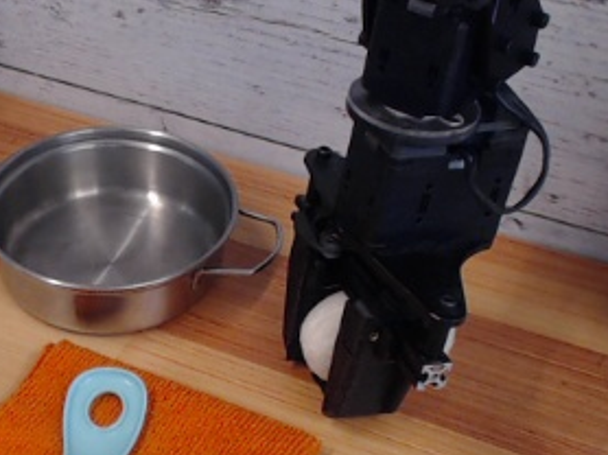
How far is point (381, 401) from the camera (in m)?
0.451
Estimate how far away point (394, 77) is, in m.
0.390
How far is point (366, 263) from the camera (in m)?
0.444
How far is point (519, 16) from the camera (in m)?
0.379
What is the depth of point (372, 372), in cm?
44.1
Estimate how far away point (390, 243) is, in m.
0.417
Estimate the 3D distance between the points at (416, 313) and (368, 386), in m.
0.037
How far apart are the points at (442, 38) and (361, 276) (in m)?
0.089
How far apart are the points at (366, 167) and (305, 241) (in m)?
0.047
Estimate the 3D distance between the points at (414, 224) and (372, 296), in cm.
2.8
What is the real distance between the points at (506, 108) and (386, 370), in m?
0.092
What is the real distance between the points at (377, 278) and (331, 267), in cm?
2.3
